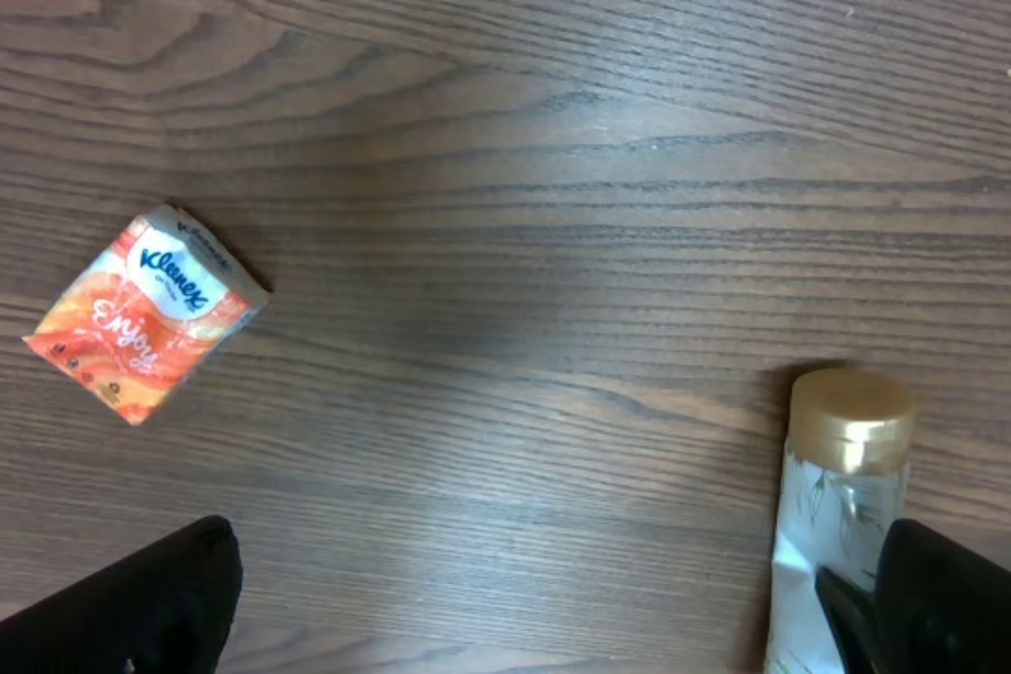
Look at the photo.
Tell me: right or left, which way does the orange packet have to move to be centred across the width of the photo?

Right.

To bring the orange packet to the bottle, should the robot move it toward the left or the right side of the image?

Right.

